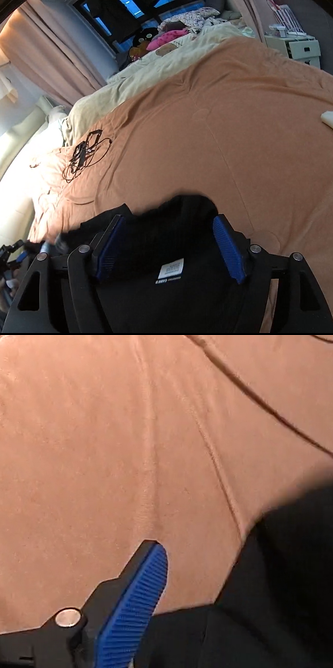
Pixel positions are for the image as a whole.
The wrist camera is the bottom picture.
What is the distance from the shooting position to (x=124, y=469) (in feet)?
0.888

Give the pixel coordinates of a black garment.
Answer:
(324, 617)

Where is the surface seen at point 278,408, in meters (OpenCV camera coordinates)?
(0.115, -0.098, 0.351)

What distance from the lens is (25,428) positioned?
0.263 metres

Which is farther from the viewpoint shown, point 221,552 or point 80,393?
point 80,393

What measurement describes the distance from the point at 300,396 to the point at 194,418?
0.146 m

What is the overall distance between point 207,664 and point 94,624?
0.478 feet

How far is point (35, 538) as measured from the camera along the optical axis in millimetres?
226

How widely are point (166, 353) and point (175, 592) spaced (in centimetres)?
24.0

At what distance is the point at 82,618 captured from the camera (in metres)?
0.084

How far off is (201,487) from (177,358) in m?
0.151

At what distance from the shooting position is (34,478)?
0.803 feet

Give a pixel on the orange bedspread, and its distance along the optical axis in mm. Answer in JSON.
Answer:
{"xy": [163, 410], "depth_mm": 310}

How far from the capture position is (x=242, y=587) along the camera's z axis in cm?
24.4

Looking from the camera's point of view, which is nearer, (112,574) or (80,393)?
(112,574)

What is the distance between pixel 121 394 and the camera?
30.5 centimetres

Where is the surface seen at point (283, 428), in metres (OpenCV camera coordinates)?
(0.118, -0.075, 0.343)

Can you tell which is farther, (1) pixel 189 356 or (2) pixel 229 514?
(1) pixel 189 356

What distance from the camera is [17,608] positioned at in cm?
20.2
